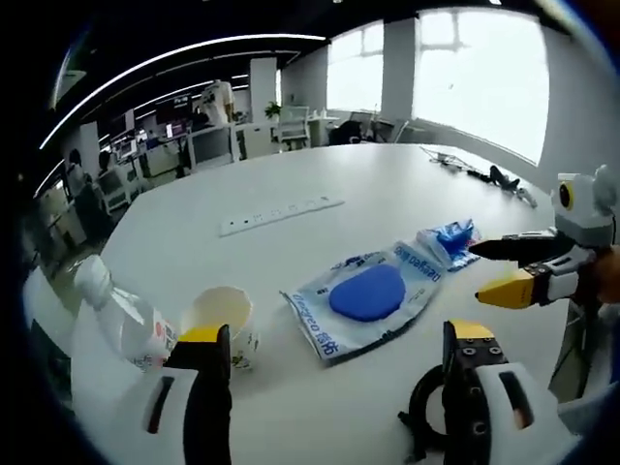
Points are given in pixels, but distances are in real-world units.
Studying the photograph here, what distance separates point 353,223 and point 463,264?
23.1cm

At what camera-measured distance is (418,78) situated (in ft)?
6.029

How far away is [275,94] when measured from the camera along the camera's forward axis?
414.0 cm

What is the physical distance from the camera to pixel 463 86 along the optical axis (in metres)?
1.412

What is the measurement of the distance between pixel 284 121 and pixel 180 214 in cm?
279.6

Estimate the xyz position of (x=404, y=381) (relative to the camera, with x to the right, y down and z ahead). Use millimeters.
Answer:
(79, 152, 171)

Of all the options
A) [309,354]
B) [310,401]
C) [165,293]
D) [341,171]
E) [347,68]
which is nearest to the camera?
[310,401]

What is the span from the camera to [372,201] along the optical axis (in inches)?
19.40

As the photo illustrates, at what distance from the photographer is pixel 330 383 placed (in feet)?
0.574

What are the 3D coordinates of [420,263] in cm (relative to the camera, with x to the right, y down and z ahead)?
(13.6, 3.5, 28.7)

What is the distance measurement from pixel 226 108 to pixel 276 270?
2.463 m

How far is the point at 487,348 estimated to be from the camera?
0.219 feet

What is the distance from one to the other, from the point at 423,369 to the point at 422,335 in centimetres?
4.6

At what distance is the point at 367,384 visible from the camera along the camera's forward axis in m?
0.173

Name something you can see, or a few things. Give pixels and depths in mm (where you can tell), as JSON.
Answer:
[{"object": "white bench", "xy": [320, 173], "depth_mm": 647}, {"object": "pale blue wipes packet", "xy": [372, 294], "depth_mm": 252}, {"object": "smaller bright blue pouch", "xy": [446, 241], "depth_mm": 318}, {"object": "coiled black cable", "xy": [424, 424]}, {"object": "white power strip", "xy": [280, 212], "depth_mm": 445}, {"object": "clear water bottle", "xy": [121, 316]}]

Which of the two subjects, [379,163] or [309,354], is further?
[379,163]

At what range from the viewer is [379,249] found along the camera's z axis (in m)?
0.348

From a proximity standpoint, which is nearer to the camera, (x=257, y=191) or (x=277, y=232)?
(x=277, y=232)
